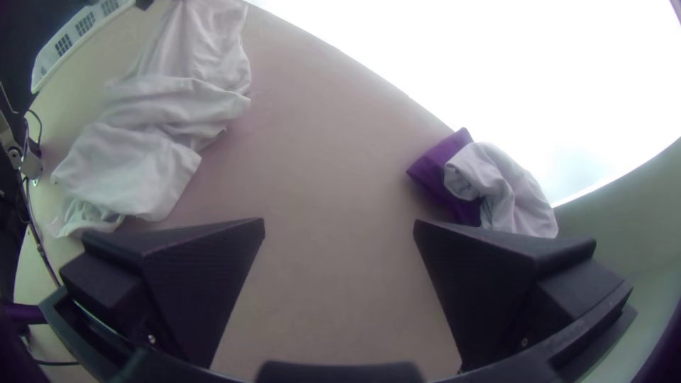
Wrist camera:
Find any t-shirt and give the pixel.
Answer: (135, 157)
